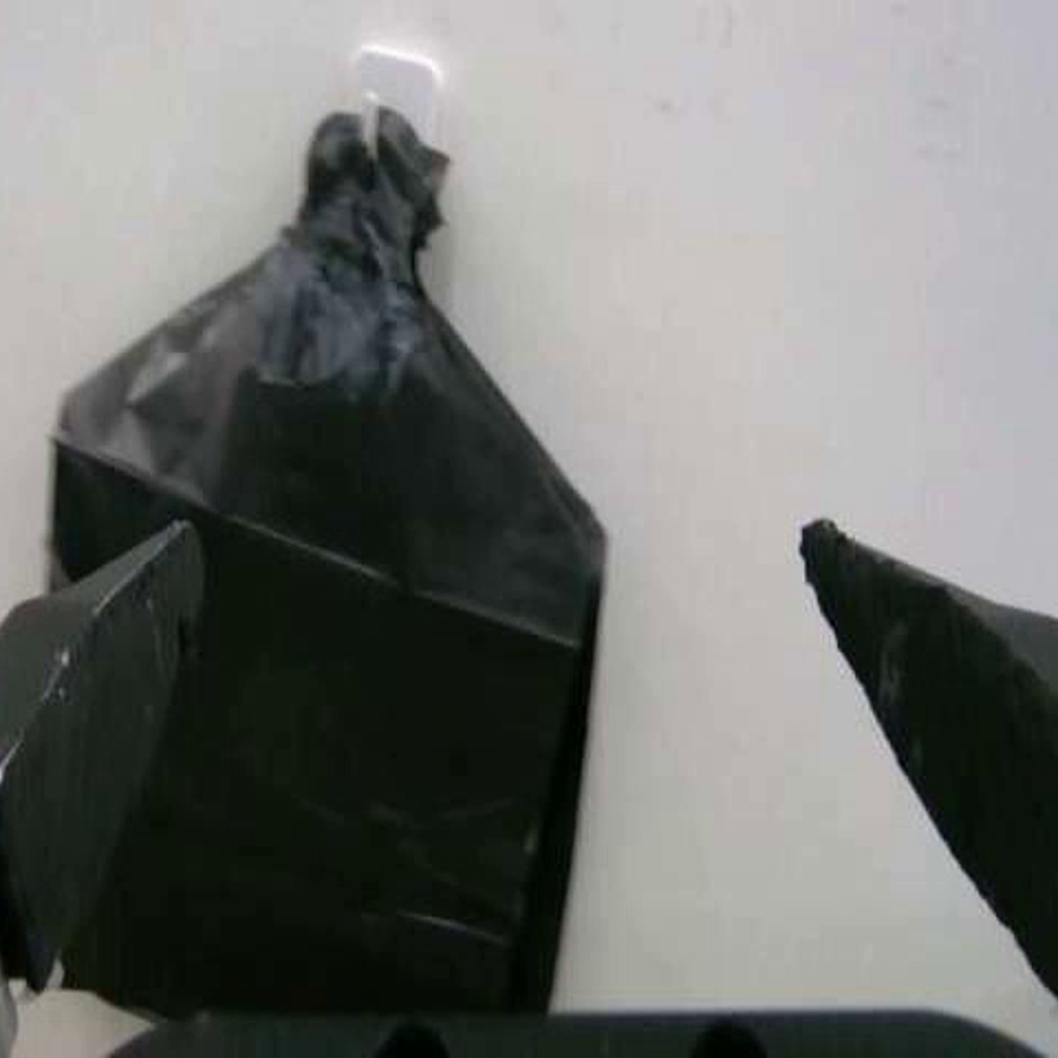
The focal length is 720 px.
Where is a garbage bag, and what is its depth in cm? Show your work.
Position in the image: (347, 838)
Endpoints: (54, 567), (603, 557)
Size in the image = sqrt((603 - 54)**2 + (567 - 557)**2) = 549 px
Physical size ~ 30.8 cm
Depth = focal length * physical size / size in the image = 720 * 30.8 / 549 = 40.4 cm
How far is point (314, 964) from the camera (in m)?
0.428
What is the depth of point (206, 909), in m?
0.435
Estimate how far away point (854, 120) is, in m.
0.353
